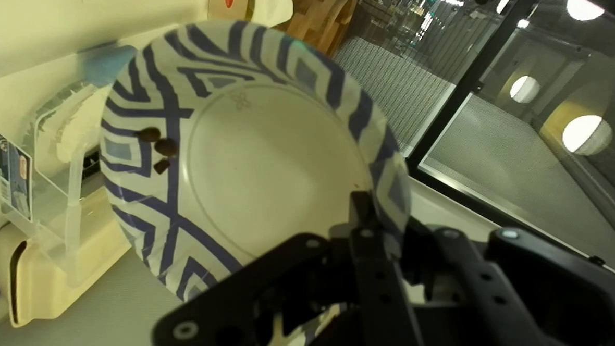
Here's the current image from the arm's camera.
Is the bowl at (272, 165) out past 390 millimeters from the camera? no
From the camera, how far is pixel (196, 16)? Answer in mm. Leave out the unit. 568
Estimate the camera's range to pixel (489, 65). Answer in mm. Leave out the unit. 1047
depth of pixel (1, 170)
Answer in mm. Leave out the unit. 353
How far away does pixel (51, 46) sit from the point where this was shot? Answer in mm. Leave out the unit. 355
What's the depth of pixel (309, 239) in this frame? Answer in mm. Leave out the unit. 120
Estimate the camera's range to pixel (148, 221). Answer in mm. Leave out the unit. 195
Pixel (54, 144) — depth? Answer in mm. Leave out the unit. 415
